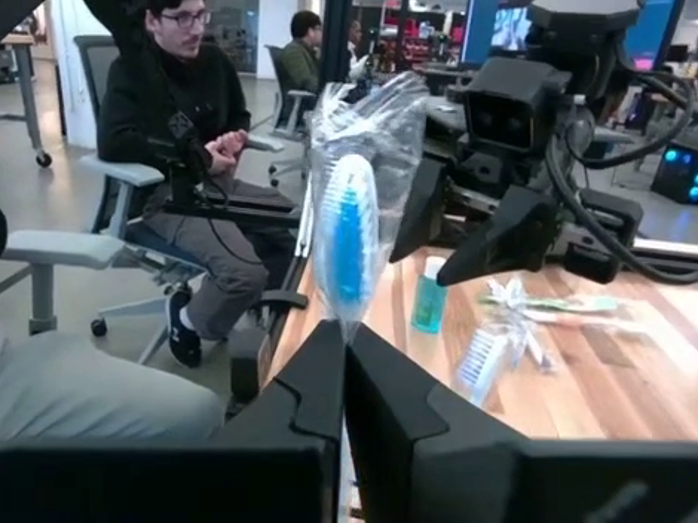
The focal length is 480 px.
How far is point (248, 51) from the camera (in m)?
5.356
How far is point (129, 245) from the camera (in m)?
1.633
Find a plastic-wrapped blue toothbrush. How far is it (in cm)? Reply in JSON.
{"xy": [343, 242], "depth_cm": 10.2}
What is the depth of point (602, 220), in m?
0.279
